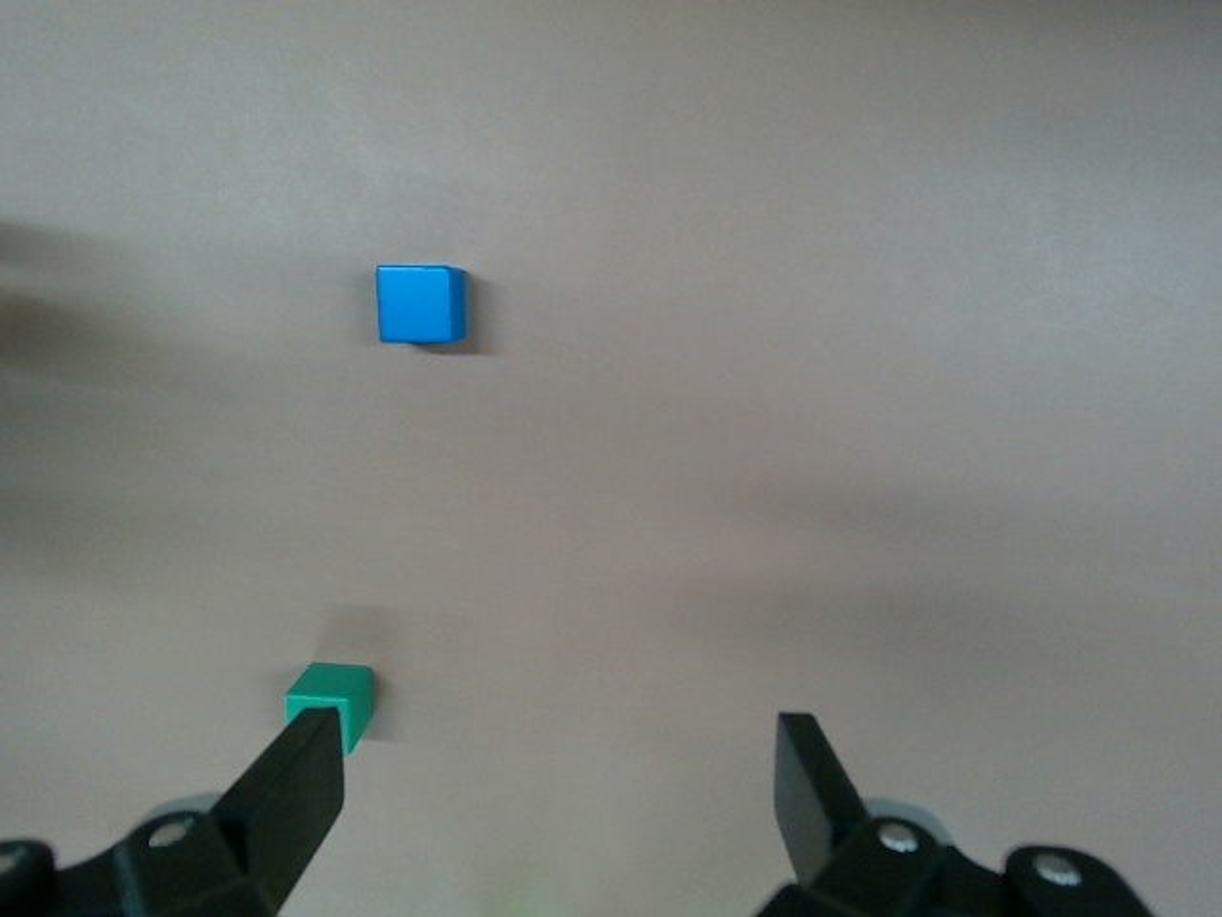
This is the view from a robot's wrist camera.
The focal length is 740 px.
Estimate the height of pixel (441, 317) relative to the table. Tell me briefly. Its height is 1.9 in.
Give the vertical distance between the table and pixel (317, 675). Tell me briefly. It's 0.6 in up.
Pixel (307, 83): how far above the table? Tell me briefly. It's 0.0 in up.
